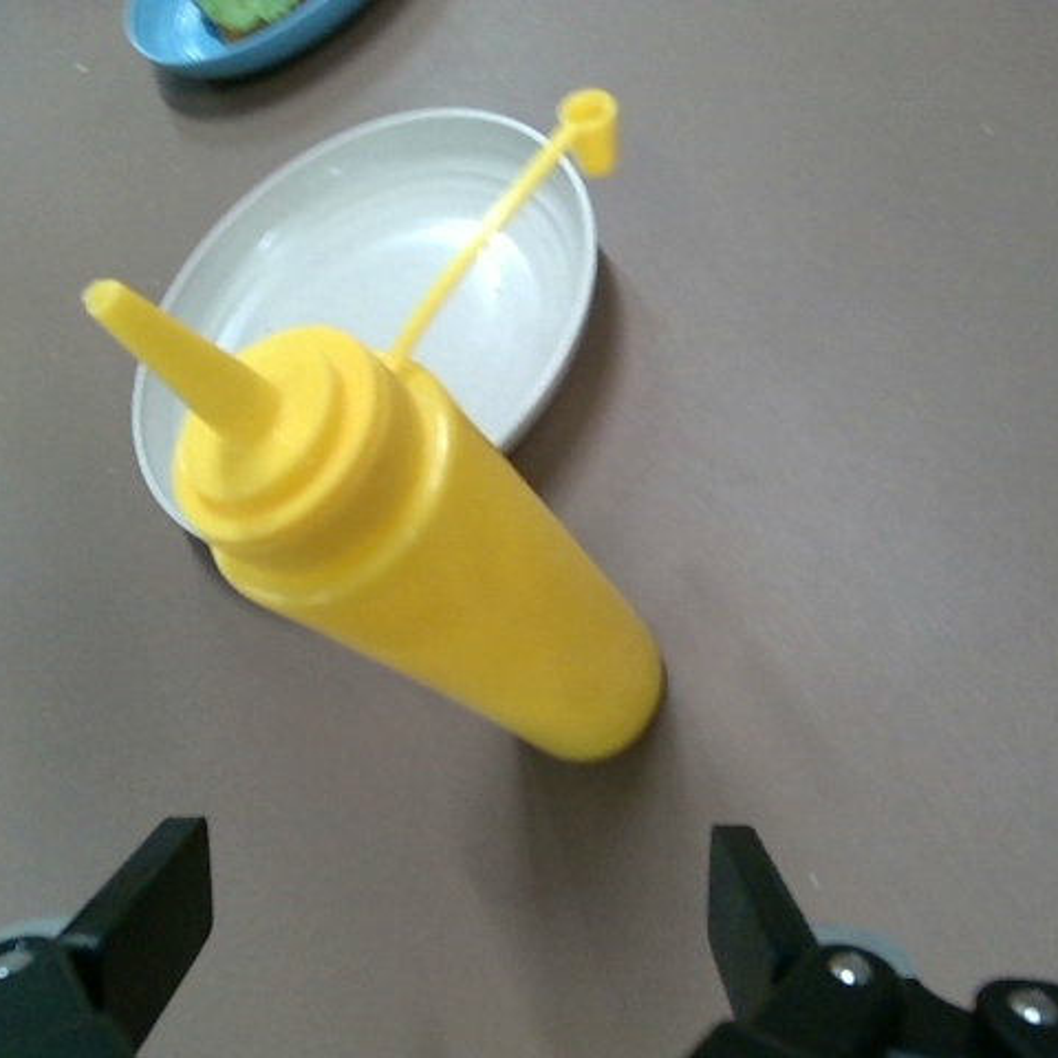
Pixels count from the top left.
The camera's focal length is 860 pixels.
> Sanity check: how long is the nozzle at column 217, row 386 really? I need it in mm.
around 28 millimetres
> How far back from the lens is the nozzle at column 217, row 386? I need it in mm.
Maybe 116 millimetres.
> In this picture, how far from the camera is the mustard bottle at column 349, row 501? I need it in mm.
I'd estimate 119 millimetres.
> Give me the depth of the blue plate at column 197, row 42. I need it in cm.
Close to 48.2 centimetres.
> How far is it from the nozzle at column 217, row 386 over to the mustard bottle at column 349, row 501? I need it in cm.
Around 2.4 centimetres, point to point.
